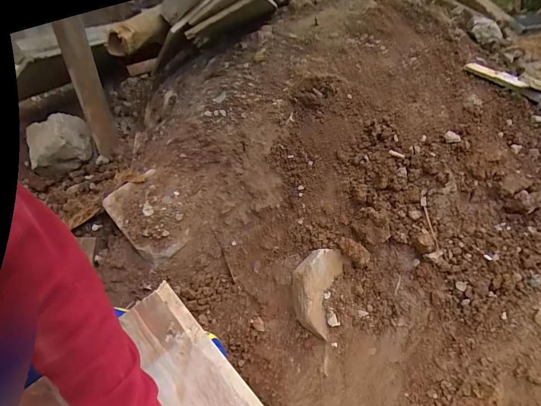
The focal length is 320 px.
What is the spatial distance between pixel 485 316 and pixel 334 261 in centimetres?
25.8

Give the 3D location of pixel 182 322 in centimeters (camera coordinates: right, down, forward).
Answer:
(-12.7, 17.2, 46.3)

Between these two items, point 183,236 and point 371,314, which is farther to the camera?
point 183,236

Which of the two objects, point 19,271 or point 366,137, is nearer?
point 19,271

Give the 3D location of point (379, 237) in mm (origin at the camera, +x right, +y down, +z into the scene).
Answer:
(194, 61, 576)

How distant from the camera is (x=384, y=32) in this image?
85.0cm

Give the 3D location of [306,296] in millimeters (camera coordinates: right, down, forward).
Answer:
(62, 159, 551)

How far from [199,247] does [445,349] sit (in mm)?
507

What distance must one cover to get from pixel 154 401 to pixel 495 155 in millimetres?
683

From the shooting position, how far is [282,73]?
823 mm

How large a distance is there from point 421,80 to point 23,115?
1.215 meters

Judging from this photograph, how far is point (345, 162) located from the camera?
656mm

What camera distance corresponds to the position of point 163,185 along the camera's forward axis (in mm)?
772

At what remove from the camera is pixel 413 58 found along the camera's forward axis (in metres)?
0.793

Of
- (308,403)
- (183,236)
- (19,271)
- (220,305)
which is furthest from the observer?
(183,236)

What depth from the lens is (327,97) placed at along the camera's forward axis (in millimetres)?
720

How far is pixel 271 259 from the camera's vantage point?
0.652m

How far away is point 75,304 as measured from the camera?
12.37 inches

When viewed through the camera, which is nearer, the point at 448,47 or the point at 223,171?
the point at 223,171

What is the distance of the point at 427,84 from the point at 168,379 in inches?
29.76

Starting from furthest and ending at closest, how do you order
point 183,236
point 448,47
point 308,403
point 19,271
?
point 448,47, point 183,236, point 308,403, point 19,271

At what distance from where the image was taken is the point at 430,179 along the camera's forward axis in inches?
24.29

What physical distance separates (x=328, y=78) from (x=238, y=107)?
8.83 inches
